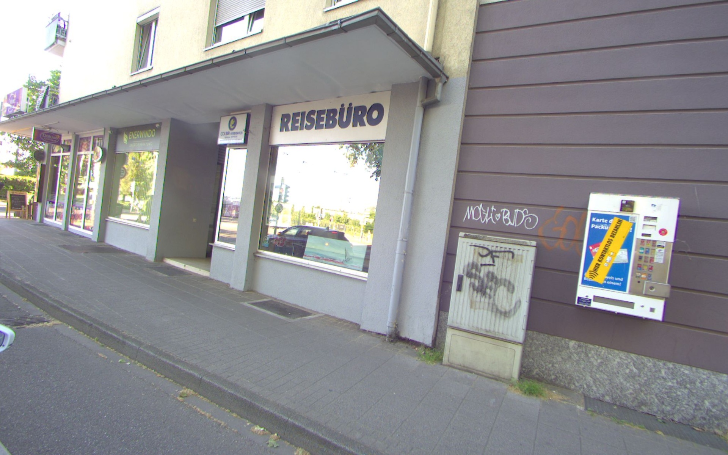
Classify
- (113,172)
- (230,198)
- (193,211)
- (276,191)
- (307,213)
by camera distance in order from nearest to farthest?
1. (276,191)
2. (230,198)
3. (193,211)
4. (307,213)
5. (113,172)

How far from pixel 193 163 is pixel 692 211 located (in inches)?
359

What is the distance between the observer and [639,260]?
3295 millimetres

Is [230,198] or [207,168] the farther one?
[207,168]

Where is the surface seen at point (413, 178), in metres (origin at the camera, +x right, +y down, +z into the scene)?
(0.58, -0.68, 4.52)

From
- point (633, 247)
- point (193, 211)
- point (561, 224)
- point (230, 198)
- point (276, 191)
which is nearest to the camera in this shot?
point (633, 247)

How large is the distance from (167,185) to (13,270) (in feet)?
10.2

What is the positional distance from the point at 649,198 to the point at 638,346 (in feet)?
4.36

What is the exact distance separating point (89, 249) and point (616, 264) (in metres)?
10.9

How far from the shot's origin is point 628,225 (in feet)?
11.0

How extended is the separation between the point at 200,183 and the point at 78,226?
600cm

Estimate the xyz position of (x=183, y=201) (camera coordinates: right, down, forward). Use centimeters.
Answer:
(-431, -82, 885)

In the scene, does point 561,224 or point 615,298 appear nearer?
point 615,298

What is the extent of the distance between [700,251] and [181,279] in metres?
7.40

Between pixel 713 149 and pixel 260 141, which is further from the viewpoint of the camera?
pixel 260 141

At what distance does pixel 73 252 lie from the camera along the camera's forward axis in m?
8.50

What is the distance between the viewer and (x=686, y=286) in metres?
3.34

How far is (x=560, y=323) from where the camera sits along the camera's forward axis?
3.78 metres

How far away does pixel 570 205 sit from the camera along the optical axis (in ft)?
12.4

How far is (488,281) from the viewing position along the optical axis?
3804mm

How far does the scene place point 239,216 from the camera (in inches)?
263

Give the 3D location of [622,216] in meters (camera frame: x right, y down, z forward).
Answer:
(2.32, -0.19, 3.38)

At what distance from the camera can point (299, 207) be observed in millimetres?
8975
